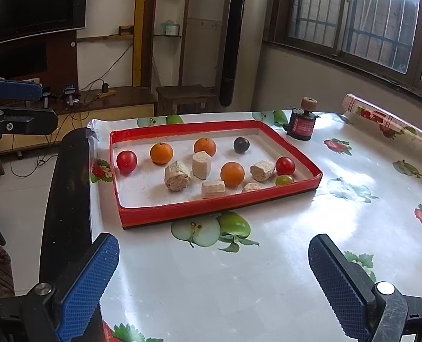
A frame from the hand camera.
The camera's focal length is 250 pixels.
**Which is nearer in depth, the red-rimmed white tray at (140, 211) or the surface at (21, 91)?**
the surface at (21, 91)

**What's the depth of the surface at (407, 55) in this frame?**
113.6 cm

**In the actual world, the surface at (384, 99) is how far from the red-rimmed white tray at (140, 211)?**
154.5 cm

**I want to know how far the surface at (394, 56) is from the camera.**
123.8 cm

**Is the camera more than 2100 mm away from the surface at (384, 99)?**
no

